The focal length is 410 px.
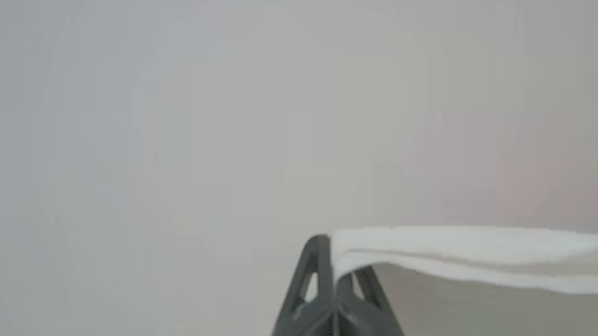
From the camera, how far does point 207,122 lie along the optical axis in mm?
325

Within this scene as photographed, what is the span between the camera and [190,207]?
0.329m

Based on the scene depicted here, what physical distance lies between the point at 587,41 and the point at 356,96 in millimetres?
201

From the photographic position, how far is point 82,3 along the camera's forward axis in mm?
310

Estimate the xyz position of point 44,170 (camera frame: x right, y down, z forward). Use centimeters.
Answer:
(-19.0, 0.2, 31.7)

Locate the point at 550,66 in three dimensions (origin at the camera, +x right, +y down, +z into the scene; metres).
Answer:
(0.209, -0.086, 0.326)

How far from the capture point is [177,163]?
32.6 centimetres

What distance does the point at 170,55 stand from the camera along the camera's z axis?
1.046ft

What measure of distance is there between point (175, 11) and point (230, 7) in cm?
4.0

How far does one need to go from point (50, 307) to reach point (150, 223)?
101 millimetres

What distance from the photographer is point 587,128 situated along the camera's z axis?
32.9cm

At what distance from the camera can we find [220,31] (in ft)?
1.049

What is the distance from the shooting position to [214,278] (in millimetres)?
336

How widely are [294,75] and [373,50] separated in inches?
2.64
